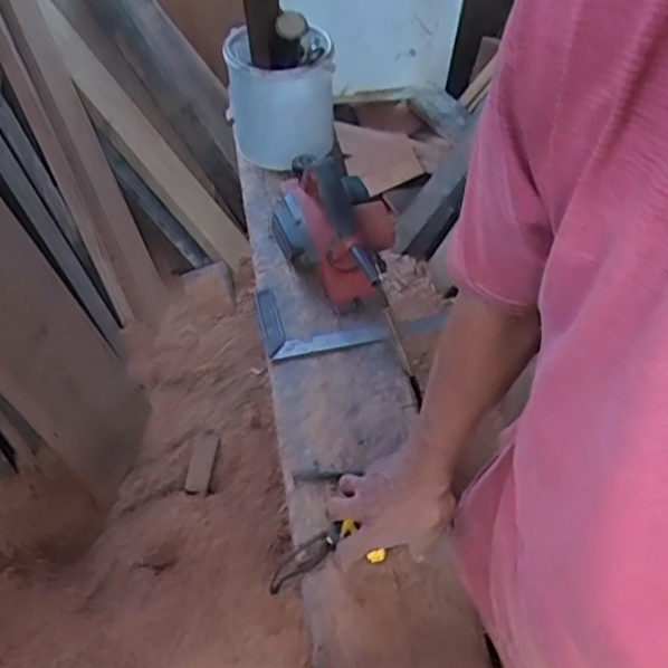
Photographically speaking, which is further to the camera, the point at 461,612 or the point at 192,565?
the point at 192,565

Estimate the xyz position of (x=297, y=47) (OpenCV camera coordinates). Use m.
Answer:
(-0.062, -0.486, 1.194)

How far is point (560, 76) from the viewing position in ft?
0.875

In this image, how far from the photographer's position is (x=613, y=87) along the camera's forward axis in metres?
0.250

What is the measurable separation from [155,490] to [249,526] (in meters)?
0.186

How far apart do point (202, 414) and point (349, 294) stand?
42.1 centimetres

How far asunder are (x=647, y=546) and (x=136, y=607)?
775mm

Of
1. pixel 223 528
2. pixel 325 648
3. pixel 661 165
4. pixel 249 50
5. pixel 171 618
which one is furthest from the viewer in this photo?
pixel 249 50

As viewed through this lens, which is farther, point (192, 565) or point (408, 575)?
point (192, 565)

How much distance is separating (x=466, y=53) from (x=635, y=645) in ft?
7.766

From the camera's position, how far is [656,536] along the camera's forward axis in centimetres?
31.4

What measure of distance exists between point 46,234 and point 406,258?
0.945 metres

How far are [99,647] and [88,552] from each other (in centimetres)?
21.4

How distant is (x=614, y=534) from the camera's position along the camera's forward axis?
1.088ft

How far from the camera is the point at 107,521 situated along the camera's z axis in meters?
1.118

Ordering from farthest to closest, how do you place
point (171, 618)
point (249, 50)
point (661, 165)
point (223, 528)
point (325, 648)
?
point (249, 50) > point (223, 528) > point (171, 618) > point (325, 648) > point (661, 165)

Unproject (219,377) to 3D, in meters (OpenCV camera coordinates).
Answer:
(-0.235, 0.088, 1.444)

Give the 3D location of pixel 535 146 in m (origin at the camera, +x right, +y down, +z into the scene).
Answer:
(0.086, -0.080, 0.302)

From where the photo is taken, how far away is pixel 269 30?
1196 mm

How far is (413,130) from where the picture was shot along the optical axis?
7.451ft

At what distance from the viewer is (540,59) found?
0.894 ft

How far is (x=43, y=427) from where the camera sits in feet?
3.601

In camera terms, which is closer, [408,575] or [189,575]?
[408,575]
